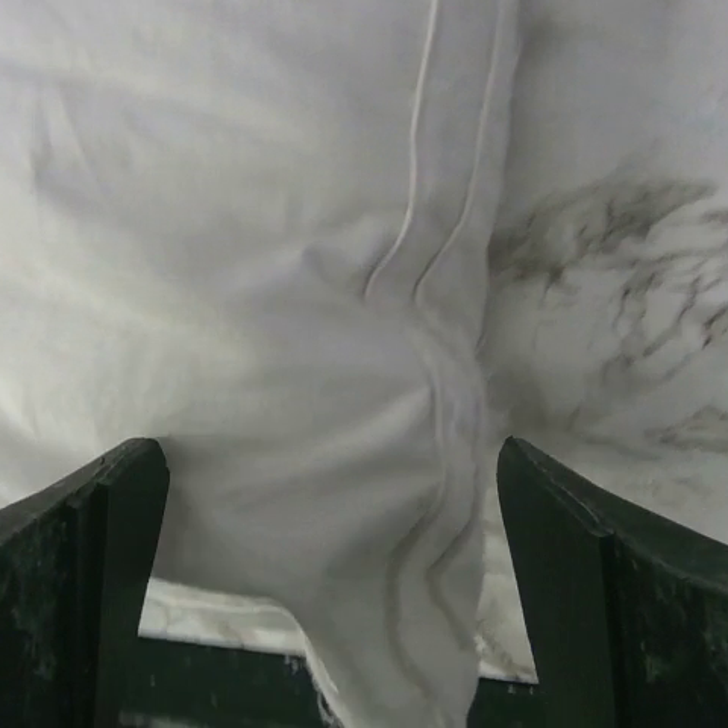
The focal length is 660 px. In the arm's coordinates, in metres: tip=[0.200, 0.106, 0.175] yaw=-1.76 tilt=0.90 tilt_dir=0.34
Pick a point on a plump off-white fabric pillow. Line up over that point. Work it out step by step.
Plump off-white fabric pillow: pixel (100, 220)
Where the gripper would land: (332, 450)
Error right in the picture ~ -0.050 m
Error up in the picture ~ 0.053 m
Picture right, in the arm's axes = (cos(yaw), sin(yaw)) = (cos(-1.76), sin(-1.76)) = (-0.188, -0.982)
Picture up, in the arm's axes = (-sin(yaw), cos(yaw)) = (0.982, -0.188)
Move = error right * picture right + error up * picture up = -0.050 * (-0.188, -0.982) + 0.053 * (0.982, -0.188) = (0.061, 0.039) m
New position = tip + move = (0.200, 0.106) + (0.061, 0.039) = (0.261, 0.145) m
Distance to move = sqrt(0.061**2 + 0.039**2) = 0.072 m
Lined up before moving (within 0.02 m)? 0.072 >= 0.02, so no
